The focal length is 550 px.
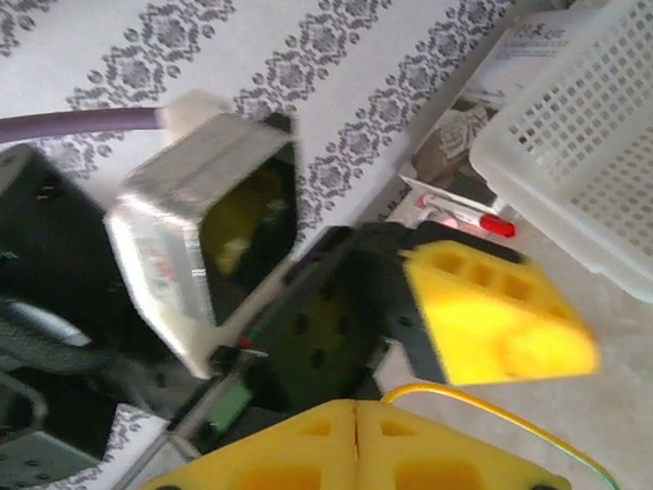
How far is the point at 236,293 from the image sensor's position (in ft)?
0.49

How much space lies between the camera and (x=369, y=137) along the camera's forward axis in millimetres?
732

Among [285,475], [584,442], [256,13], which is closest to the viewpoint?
[285,475]

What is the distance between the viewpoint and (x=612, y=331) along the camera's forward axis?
0.42 metres

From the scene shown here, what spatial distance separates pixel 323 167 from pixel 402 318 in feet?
1.79

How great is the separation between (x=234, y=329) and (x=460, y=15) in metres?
0.66

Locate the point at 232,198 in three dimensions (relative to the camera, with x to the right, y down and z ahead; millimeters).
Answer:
(-22, -11, 129)

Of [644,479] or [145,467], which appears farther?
[145,467]

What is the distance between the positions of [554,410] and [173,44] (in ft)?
1.73

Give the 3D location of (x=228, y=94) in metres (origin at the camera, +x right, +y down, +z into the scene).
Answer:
(-0.116, -0.179, 0.643)

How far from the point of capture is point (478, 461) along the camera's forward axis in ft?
0.23

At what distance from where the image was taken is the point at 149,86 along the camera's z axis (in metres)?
0.61

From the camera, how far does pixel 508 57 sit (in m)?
0.65

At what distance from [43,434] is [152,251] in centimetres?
13.0

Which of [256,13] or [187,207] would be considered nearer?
[187,207]

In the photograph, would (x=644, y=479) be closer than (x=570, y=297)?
Yes

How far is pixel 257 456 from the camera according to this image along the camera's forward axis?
72mm

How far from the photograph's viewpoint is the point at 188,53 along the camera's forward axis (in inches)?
23.99

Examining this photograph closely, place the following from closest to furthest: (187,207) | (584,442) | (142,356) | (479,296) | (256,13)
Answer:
(187,207) < (479,296) < (142,356) < (584,442) < (256,13)

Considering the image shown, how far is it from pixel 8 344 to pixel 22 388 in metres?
0.03

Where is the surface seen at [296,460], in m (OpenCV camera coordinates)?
(-0.004, 0.028, 0.072)

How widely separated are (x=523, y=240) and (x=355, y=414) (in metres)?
0.49

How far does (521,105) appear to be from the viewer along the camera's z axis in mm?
487
